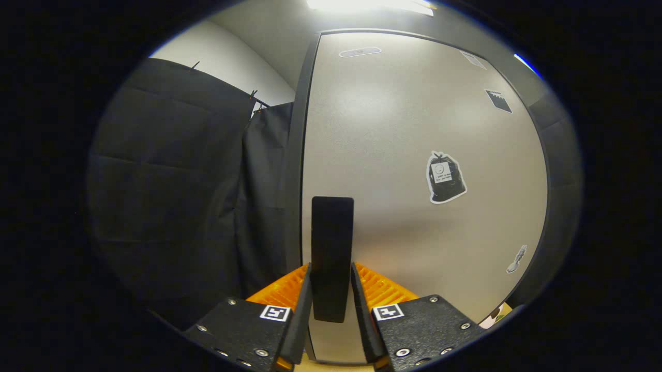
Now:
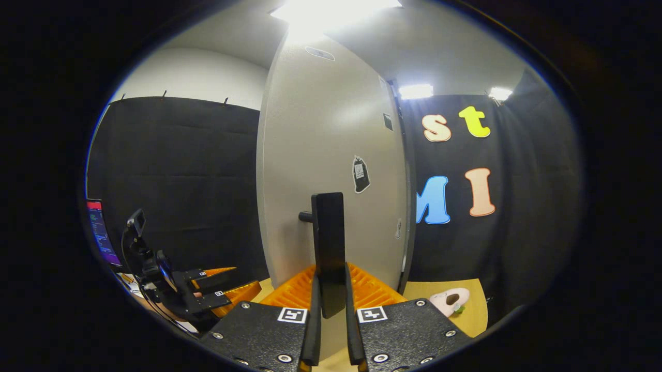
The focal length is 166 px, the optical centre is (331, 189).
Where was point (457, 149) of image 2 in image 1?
hidden
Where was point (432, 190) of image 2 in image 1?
hidden
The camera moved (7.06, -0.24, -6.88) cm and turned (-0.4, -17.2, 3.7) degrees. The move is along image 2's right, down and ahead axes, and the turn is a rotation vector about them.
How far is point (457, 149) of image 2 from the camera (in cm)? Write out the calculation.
Same point in image 1: hidden, so can't triangulate
Estimated depth ≈ 71.5 cm
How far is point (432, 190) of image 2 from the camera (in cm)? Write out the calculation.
Same point in image 1: hidden, so can't triangulate
Estimated depth ≈ 77.2 cm
